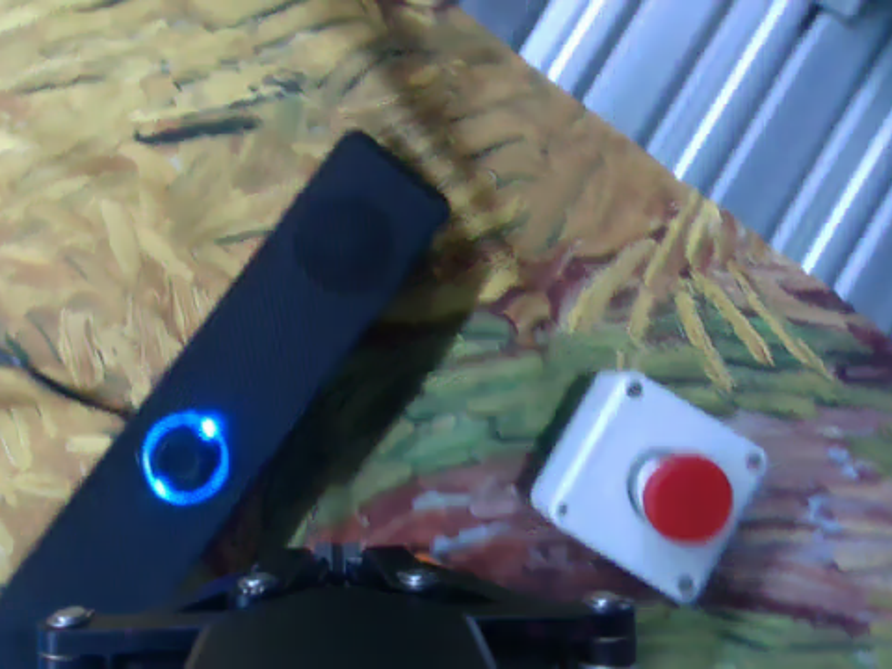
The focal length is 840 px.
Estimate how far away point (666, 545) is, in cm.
35.2
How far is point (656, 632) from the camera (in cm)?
40.7
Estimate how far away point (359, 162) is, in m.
0.355
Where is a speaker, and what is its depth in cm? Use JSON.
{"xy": [110, 564], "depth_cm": 34.3}
